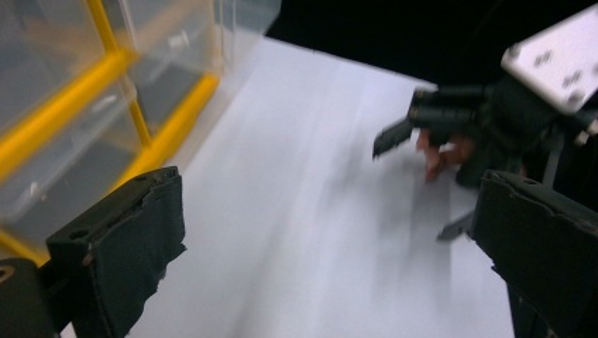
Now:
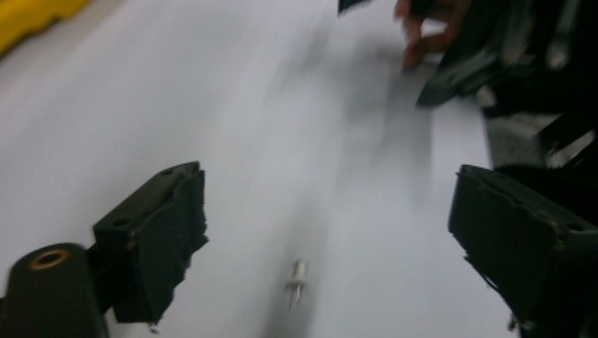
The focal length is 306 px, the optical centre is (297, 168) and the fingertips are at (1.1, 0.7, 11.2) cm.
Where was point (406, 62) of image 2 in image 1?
[429, 177]
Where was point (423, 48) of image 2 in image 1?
[442, 162]
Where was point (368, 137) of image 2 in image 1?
[397, 244]
